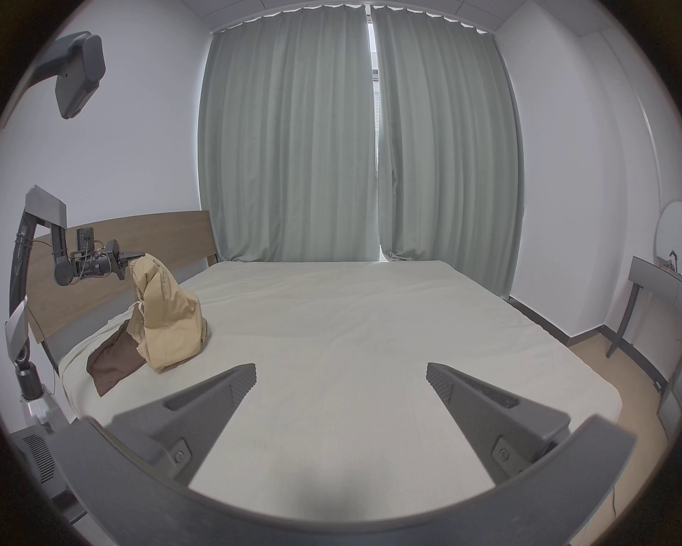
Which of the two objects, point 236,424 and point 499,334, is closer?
point 236,424

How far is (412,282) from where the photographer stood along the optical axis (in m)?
0.99

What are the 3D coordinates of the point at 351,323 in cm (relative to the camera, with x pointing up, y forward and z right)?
(-17.3, 62.6, 3.8)

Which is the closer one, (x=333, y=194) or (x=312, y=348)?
(x=312, y=348)

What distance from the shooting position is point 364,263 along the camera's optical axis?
139.0 centimetres

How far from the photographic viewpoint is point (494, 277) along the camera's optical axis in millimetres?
1373

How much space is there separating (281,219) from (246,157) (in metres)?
0.59

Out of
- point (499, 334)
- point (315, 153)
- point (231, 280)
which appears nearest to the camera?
point (499, 334)

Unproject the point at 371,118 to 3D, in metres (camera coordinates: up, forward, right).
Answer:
(1.140, 1.102, 0.234)

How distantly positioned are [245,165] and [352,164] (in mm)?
844

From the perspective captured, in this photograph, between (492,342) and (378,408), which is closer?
(378,408)

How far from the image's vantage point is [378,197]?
4.279 feet

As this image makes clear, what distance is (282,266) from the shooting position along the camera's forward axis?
1.35m

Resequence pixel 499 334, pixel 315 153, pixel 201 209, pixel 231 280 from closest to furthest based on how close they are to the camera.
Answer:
pixel 499 334 → pixel 231 280 → pixel 315 153 → pixel 201 209

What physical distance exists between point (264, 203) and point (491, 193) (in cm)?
184.0

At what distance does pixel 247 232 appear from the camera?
1.42 metres

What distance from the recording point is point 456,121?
102.7 centimetres

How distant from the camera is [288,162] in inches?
48.26

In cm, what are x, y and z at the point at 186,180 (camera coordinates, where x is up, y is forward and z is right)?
(76.0, 113.3, -126.1)

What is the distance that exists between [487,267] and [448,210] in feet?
2.14

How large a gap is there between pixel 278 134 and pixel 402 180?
1015 millimetres

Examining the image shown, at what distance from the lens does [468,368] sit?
380 millimetres

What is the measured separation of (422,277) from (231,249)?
1.52 meters
